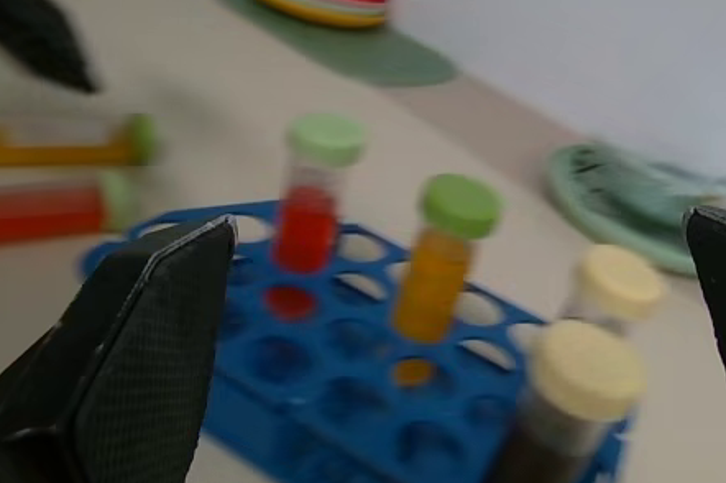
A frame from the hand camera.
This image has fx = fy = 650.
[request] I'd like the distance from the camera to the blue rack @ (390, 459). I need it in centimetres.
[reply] About 23.3 centimetres.
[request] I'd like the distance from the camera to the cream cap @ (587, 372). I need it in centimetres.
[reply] About 19.5 centimetres.
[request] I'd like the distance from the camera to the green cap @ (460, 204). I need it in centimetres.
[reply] About 26.0 centimetres.
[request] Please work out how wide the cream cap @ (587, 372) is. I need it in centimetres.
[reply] About 3.3 centimetres.
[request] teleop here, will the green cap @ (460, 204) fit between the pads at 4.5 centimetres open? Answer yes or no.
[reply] Yes.
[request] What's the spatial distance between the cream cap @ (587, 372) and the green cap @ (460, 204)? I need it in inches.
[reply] About 3.5 inches.
